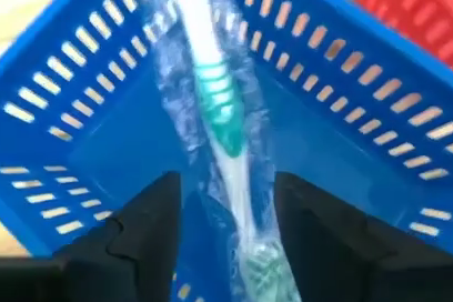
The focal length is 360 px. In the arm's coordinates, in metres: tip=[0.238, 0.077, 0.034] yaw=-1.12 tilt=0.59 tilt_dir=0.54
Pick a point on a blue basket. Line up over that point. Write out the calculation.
Blue basket: pixel (50, 147)
Going straight down, the gripper lands at: (230, 190)
Error right in the image ≈ -0.070 m
Error up in the image ≈ 0.020 m
Image right, in the arm's axes = (cos(yaw), sin(yaw)) = (cos(-1.12), sin(-1.12)) = (0.436, -0.900)
Image up, in the arm's axes = (-sin(yaw), cos(yaw)) = (0.900, 0.436)
Move = error right · image right + error up · image up = -0.070 · (0.436, -0.900) + 0.020 · (0.900, 0.436) = (-0.013, 0.072) m
Goal = tip + move = (0.238, 0.077) + (-0.013, 0.072) = (0.225, 0.149) m
Length of the move = √((-0.013)² + 0.072²) = 0.073 m
Lined up already (within 0.02 m)? 0.073 ≥ 0.02, so no
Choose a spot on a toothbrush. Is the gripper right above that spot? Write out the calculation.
Toothbrush: pixel (210, 114)
Going straight down, the gripper lands at: (230, 190)
Error right in the image ≈ -0.006 m
Error up in the image ≈ 0.021 m
Image right, in the arm's axes = (cos(yaw), sin(yaw)) = (cos(-1.12), sin(-1.12)) = (0.436, -0.900)
Image up, in the arm's axes = (-sin(yaw), cos(yaw)) = (0.900, 0.436)
Move = error right · image right + error up · image up = -0.006 · (0.436, -0.900) + 0.021 · (0.900, 0.436) = (0.016, 0.015) m
Goal = tip + move = (0.238, 0.077) + (0.016, 0.015) = (0.254, 0.092) m
Length of the move = √(0.016² + 0.015²) = 0.022 m
Lined up (within 0.02 m)? 0.022 ≥ 0.02, so no
